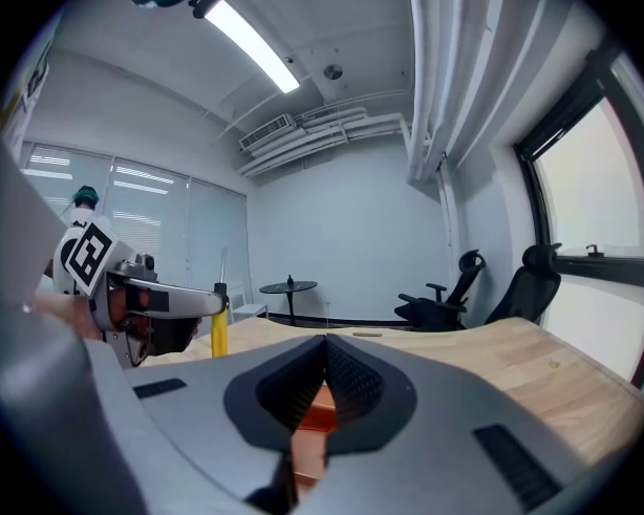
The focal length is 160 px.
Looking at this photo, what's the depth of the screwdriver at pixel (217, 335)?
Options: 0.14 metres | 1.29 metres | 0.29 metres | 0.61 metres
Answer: 0.14 metres
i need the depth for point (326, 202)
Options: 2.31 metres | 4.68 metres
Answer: 2.31 metres
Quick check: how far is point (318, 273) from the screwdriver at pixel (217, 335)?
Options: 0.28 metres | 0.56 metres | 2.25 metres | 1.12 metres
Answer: 2.25 metres
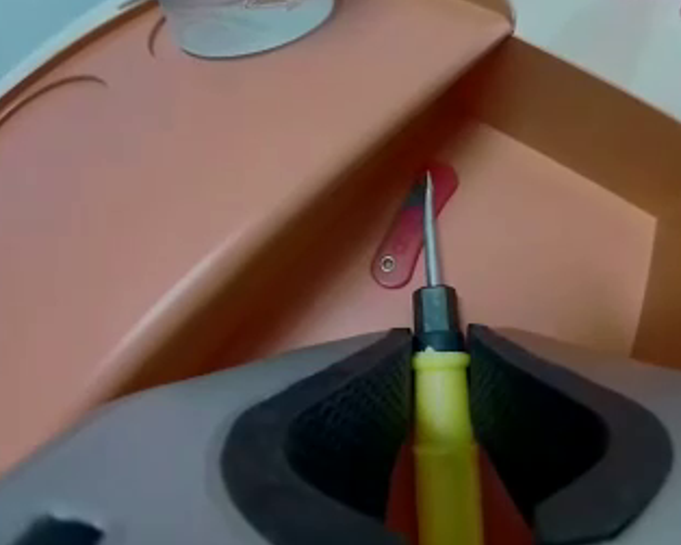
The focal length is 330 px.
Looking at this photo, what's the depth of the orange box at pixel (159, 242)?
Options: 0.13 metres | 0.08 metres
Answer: 0.08 metres
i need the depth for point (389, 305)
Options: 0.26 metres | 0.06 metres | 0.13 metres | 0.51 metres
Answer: 0.13 metres
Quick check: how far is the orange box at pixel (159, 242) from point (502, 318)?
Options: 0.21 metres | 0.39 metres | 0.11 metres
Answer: 0.11 metres
